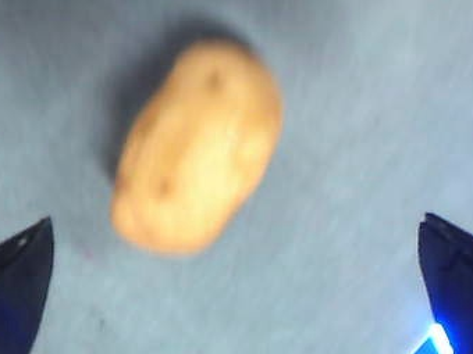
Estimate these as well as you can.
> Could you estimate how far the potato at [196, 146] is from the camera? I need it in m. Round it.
About 0.24m.
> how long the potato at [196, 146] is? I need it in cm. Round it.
About 9cm.
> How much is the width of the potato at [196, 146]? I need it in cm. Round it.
About 6cm.
